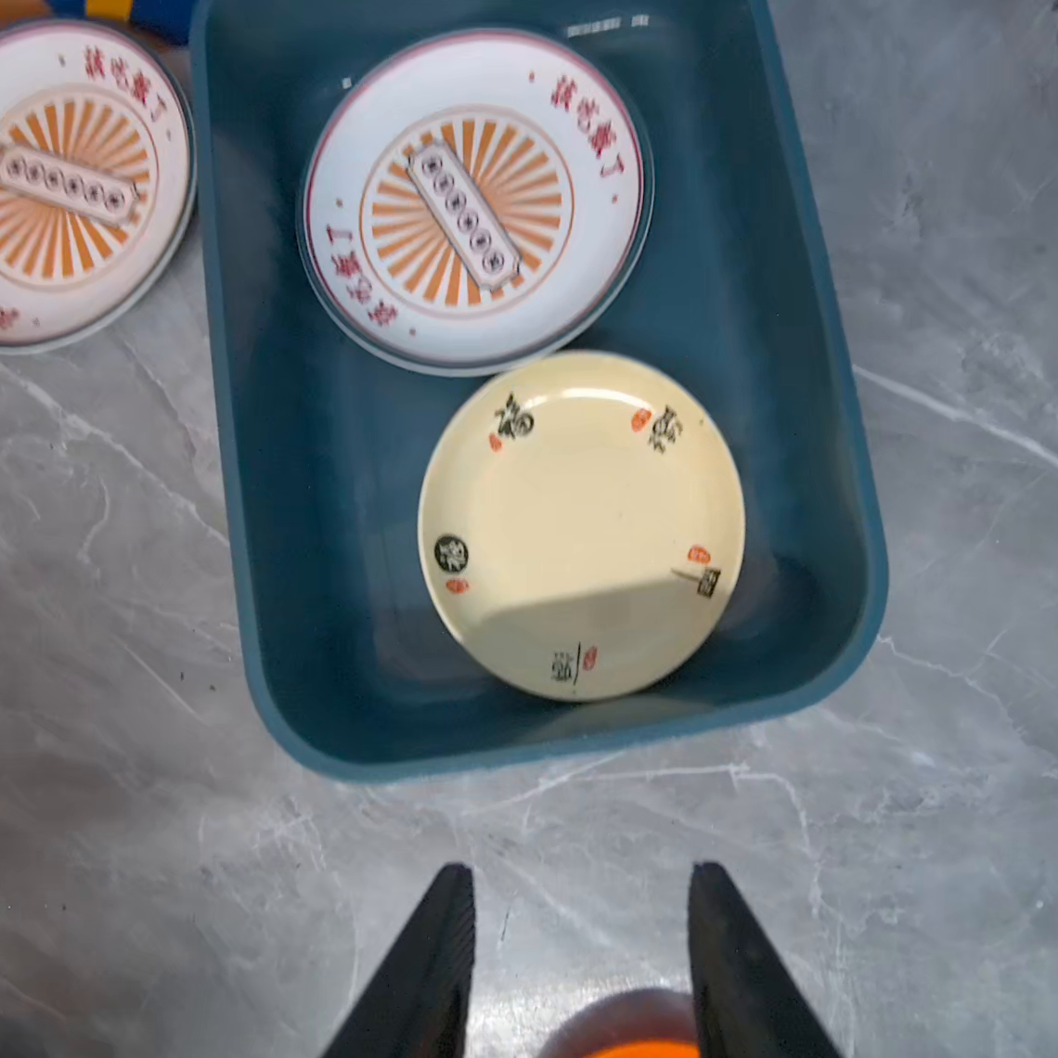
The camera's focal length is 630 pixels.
Which side of the frame should the arm head for if it wants to touch the dark teal plastic bin at (306, 539): left or right?
left
Assuming grippers parked at each side edge of the image and the closer one picks things up, will the left gripper pick up the dark teal plastic bin at (306, 539)?
yes
